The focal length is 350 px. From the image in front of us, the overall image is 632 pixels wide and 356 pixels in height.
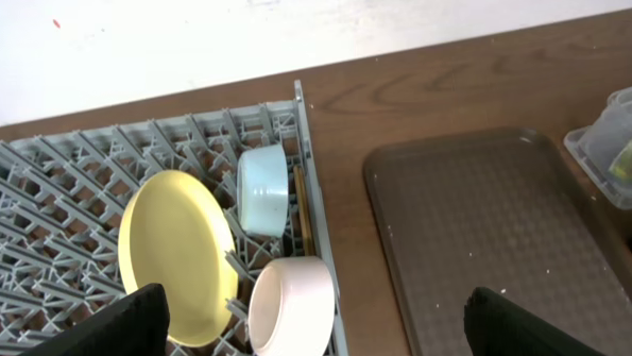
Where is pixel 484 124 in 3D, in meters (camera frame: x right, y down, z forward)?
(0.280, -0.088, 0.568)

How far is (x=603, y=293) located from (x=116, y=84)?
2.605ft

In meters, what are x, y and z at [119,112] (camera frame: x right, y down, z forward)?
(-0.355, -0.119, 0.623)

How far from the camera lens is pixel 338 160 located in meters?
0.549

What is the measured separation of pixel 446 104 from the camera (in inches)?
23.40

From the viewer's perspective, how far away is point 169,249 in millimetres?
368

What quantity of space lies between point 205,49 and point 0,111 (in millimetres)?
377

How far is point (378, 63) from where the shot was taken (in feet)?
2.141

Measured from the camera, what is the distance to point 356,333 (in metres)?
0.422

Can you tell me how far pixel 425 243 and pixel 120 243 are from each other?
36.6 centimetres

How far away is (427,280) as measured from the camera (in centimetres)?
44.8

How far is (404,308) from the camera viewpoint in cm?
43.1

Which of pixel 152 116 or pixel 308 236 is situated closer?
pixel 308 236

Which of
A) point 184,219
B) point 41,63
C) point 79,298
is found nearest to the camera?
point 184,219

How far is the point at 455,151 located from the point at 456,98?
11.5 centimetres

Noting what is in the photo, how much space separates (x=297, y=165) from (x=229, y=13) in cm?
25.9

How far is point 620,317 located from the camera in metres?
0.413

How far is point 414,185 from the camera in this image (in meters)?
0.518

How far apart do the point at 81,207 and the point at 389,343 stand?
1.517ft

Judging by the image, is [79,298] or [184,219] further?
[79,298]

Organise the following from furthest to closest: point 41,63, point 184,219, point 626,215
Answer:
1. point 41,63
2. point 626,215
3. point 184,219

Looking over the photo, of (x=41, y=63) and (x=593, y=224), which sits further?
(x=41, y=63)

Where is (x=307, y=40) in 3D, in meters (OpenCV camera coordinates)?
(-0.015, -0.240, 0.606)
